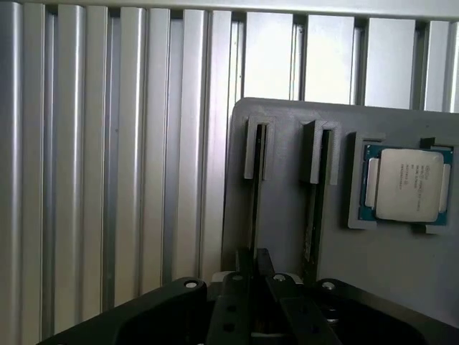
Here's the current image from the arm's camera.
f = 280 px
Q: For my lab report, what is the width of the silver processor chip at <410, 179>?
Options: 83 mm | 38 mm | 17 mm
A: 38 mm
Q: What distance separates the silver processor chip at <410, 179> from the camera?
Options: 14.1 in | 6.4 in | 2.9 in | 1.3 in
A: 6.4 in
